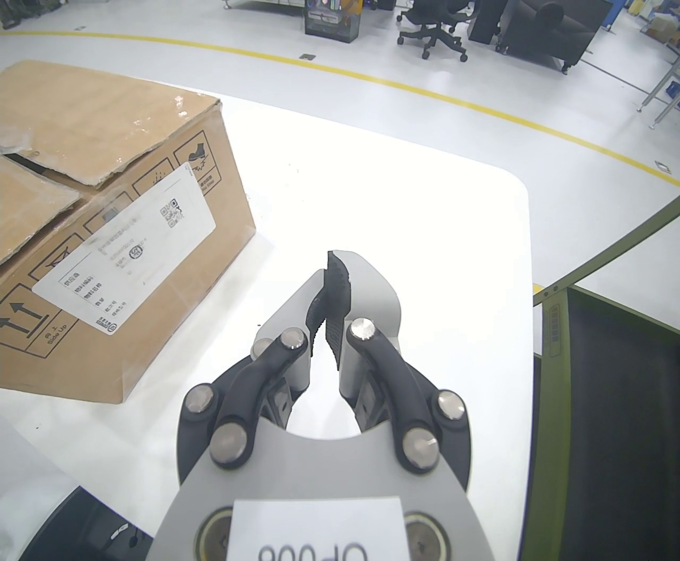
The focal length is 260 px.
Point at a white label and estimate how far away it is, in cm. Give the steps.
Position in the image: (124, 245)
Edges: (69, 313), (203, 196)
Span in pixels = √((203 - 69)² + (313 - 196)²) = 178 px
Physical span ≈ 12.7 cm
Distance from the camera = focal length × physical span / span in pixels = 260 × 12.7 / 178 = 18.6 cm
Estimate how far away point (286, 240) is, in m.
0.330
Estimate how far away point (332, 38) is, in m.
2.282
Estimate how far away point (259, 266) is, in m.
0.310
